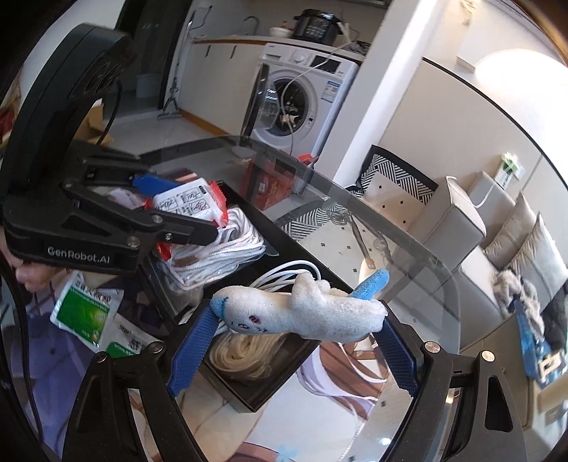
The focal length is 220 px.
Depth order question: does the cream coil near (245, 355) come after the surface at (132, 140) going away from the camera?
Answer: no
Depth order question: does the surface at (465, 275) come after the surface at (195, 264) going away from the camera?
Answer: yes
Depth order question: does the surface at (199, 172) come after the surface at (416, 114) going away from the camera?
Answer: no
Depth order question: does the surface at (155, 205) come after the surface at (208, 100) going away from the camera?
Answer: no
